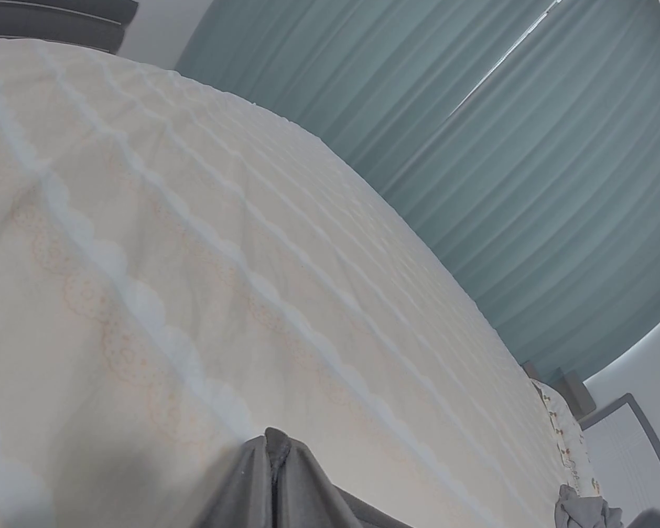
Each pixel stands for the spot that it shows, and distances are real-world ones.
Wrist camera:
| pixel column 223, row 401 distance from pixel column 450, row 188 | 150.2 cm |
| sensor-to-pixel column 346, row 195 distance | 55.9 cm |
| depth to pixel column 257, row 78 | 149.6 cm |
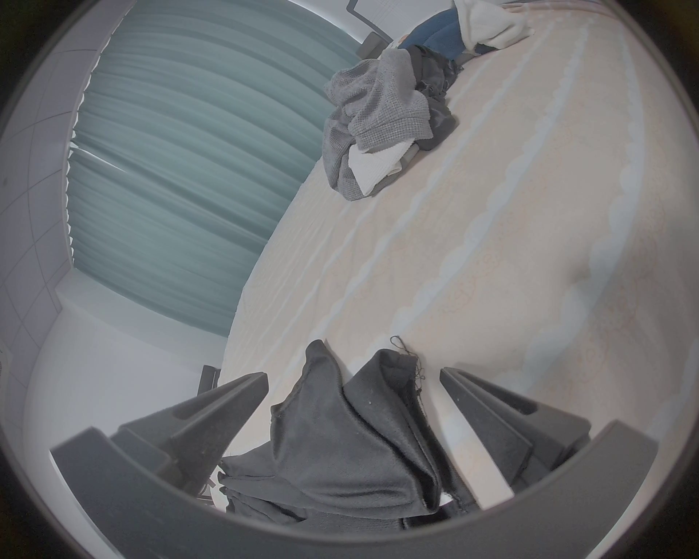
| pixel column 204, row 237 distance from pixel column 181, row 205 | 35.5 cm |
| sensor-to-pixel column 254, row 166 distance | 119.5 cm |
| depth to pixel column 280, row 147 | 115.6 cm |
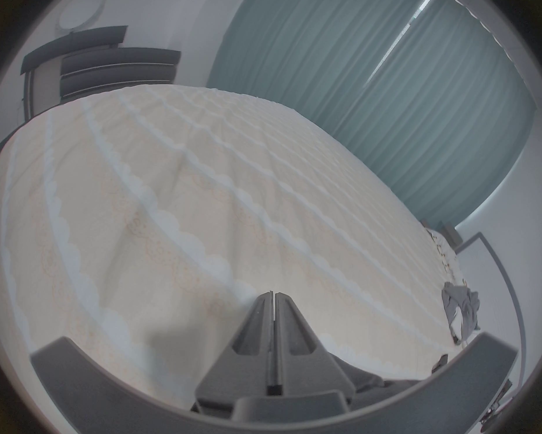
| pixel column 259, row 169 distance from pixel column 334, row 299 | 19.2 cm |
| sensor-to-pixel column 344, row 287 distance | 15.3 cm |
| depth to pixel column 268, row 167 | 23.3 cm |
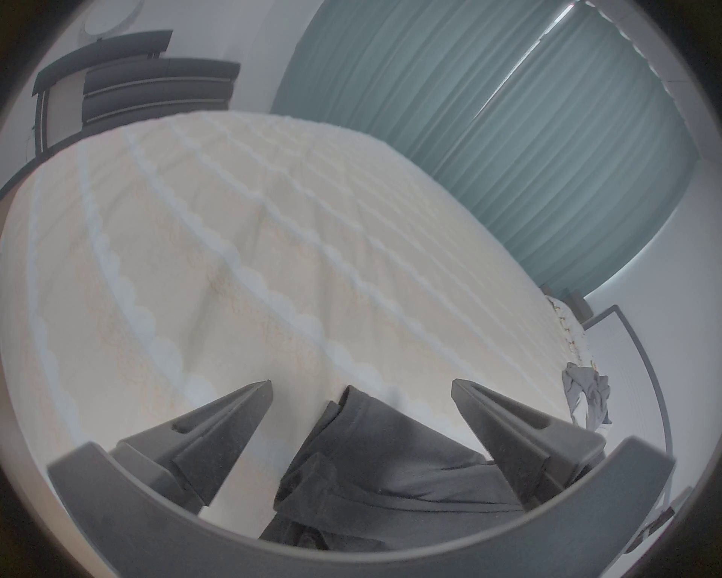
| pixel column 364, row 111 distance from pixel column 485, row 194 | 112.2 cm |
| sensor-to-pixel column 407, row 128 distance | 116.0 cm |
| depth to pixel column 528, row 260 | 126.3 cm |
